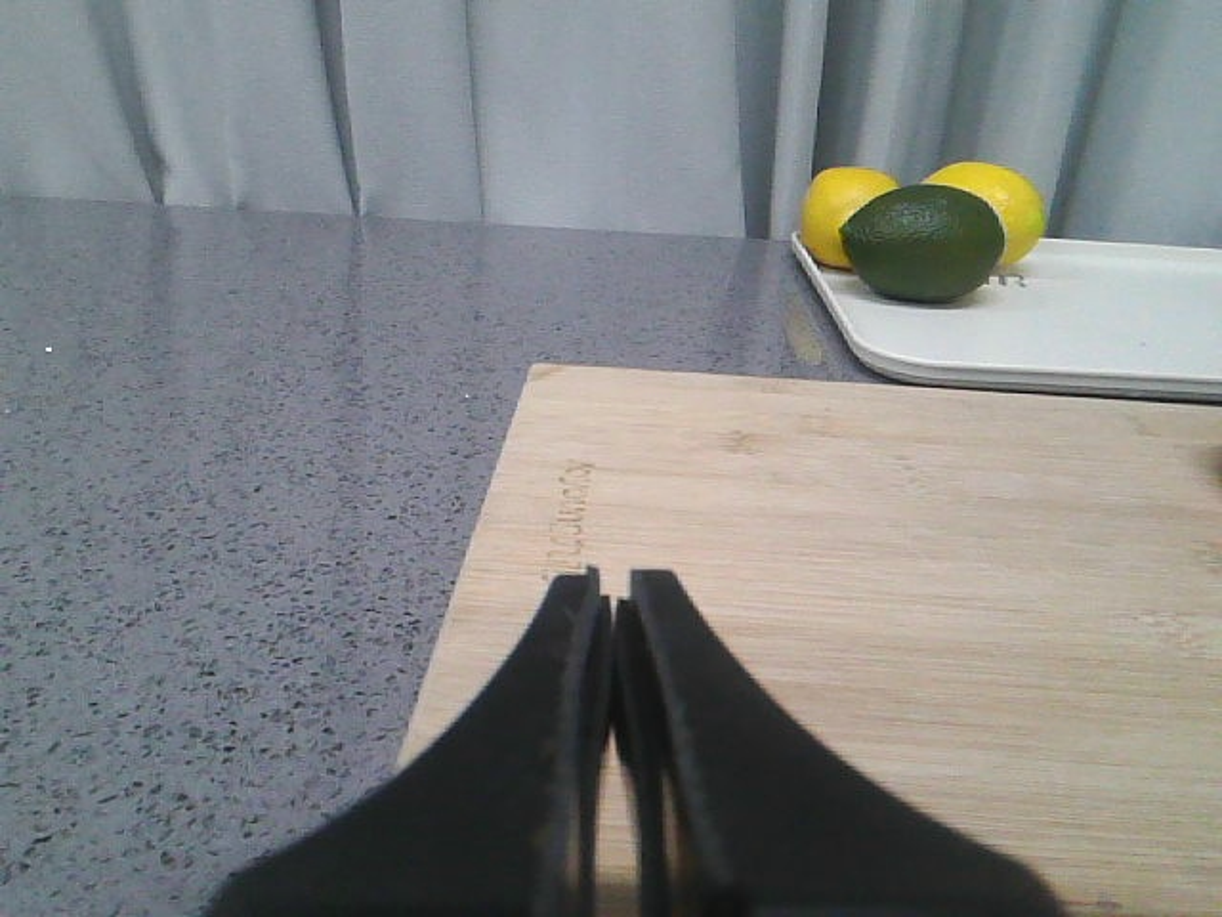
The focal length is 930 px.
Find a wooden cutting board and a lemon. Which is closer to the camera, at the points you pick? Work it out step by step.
Wooden cutting board: at (969, 581), depth ~ 24.8 cm
Lemon: at (837, 191), depth ~ 56.6 cm
Compare the depths: 24.8 < 56.6
Answer: wooden cutting board
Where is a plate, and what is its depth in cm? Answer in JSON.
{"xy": [1089, 316], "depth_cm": 52.5}
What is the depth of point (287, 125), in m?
0.632
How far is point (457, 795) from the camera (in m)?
0.069
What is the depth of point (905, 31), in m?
0.635
